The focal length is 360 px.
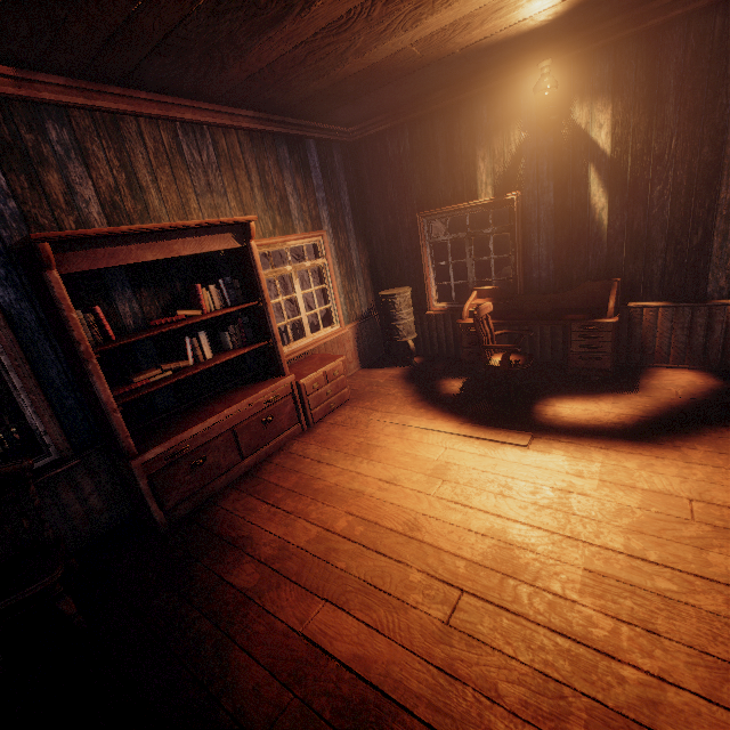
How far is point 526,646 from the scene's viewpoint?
2021 millimetres

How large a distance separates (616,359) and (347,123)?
5325mm

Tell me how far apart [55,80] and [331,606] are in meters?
4.66

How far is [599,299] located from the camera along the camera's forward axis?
189 inches

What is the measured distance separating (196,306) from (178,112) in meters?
2.04

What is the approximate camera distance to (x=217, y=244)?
3.85 m

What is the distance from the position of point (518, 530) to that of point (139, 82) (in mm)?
5105

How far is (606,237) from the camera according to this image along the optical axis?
15.2 feet

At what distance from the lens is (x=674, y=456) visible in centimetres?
320

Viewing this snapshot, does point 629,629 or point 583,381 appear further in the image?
point 583,381

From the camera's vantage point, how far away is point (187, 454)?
363 centimetres

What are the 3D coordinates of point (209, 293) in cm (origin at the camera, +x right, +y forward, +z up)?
(-175, 411, 80)

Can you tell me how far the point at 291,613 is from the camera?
245 centimetres

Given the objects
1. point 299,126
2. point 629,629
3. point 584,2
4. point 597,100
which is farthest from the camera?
point 299,126

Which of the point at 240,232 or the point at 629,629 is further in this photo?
the point at 240,232

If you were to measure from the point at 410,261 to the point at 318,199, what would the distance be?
1.82 m

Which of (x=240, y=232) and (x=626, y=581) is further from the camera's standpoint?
(x=240, y=232)

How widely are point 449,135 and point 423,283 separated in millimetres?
2190

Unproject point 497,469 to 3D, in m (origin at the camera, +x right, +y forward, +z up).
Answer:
(1.26, 3.45, -0.99)

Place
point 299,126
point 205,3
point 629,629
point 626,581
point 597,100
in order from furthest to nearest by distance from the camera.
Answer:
point 299,126, point 597,100, point 205,3, point 626,581, point 629,629

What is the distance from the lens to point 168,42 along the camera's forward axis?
2887 mm

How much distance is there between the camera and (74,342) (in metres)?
2.88

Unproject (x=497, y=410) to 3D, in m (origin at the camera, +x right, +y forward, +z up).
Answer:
(1.63, 4.48, -0.55)
